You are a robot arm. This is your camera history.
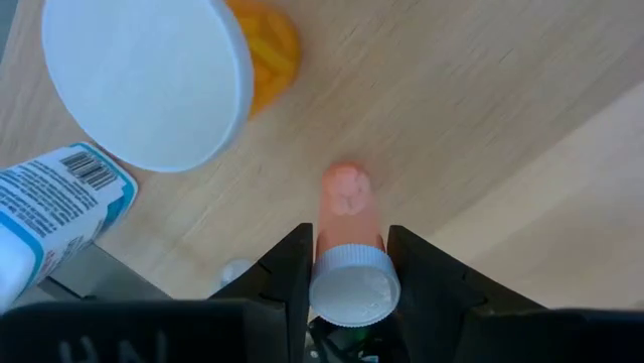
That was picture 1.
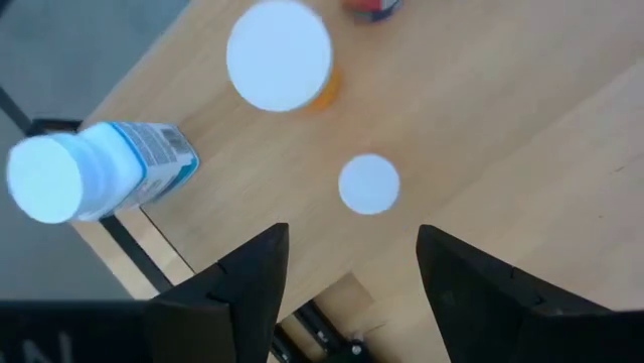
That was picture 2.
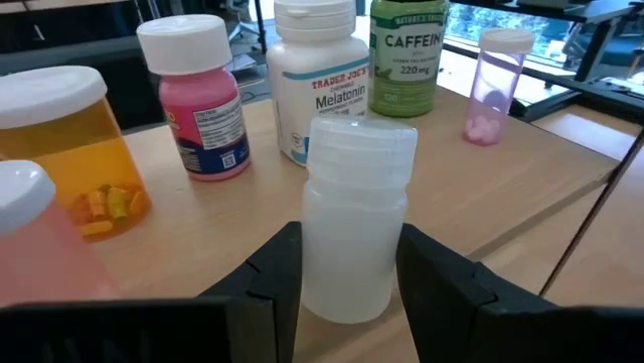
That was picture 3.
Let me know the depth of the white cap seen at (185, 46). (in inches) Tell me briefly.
Roughly 5.7 in.
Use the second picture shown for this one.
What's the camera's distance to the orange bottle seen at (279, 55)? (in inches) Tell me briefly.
Around 5.0 in.
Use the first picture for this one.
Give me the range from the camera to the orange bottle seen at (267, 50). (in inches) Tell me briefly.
Depth: 4.0 in.
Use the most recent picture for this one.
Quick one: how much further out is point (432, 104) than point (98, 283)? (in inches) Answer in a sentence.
It's 5.0 in farther away.
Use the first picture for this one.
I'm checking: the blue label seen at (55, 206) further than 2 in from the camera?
yes
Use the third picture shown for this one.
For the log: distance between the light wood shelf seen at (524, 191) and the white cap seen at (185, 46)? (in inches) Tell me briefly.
Roughly 7.0 in in a straight line.
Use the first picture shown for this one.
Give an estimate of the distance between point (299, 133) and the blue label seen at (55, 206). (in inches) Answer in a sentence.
It comes to 3.8 in.
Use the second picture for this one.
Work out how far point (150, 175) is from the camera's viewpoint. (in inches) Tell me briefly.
Close to 6.5 in.
